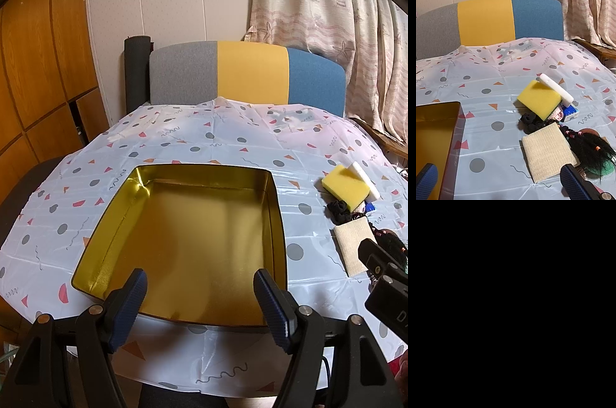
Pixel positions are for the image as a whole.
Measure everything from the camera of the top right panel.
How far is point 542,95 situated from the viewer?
0.344 m

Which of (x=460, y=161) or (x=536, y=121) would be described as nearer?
(x=460, y=161)

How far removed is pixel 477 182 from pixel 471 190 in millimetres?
19

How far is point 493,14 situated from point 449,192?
3.344ft

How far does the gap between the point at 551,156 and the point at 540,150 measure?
0.024 metres

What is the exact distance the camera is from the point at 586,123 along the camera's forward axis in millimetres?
357

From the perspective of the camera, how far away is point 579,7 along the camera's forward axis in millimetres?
929

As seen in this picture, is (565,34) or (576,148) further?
(565,34)

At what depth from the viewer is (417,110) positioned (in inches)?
13.16

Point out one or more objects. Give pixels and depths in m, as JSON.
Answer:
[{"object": "black scrunchie", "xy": [528, 121], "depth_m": 0.313}, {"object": "yellow sponge", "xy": [539, 98], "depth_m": 0.345}, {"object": "white bar", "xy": [555, 88], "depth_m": 0.330}]

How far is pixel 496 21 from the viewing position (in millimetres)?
899

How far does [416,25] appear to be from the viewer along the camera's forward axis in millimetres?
825

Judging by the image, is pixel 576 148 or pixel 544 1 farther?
pixel 544 1

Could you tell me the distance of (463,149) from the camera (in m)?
0.282

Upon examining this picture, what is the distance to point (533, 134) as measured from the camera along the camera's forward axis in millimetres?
295

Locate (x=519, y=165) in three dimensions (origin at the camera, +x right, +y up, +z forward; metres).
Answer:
(0.008, -0.122, 0.260)

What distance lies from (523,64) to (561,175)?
2.031 ft

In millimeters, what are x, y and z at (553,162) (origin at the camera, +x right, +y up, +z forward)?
(70, -109, 242)
